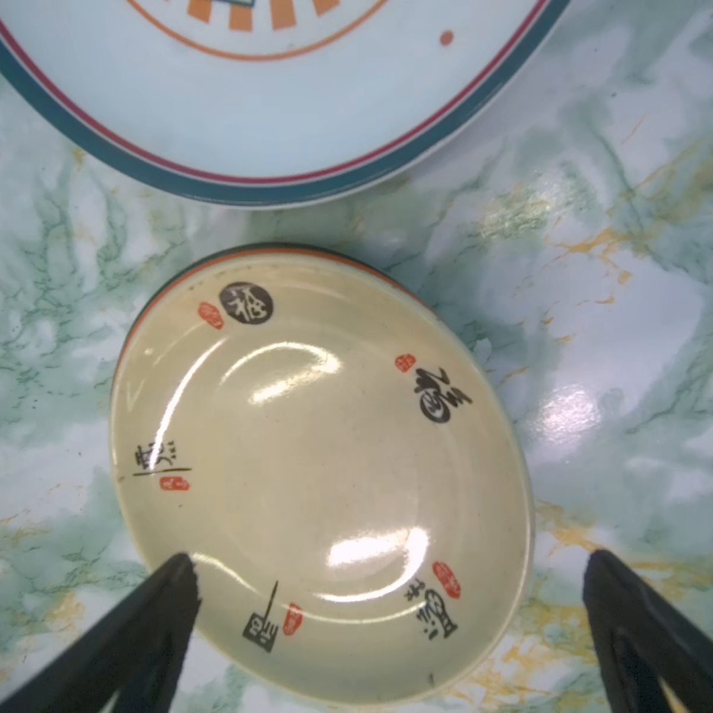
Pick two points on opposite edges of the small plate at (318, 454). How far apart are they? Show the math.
Actual size ≈ 15.1 cm
Opposite edges: (170, 281), (472, 669)
Size in pixels = √((472 − 170)² + (669 − 281)²) = 492 px
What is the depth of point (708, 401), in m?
0.14
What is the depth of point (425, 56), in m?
0.10
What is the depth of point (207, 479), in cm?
16.1
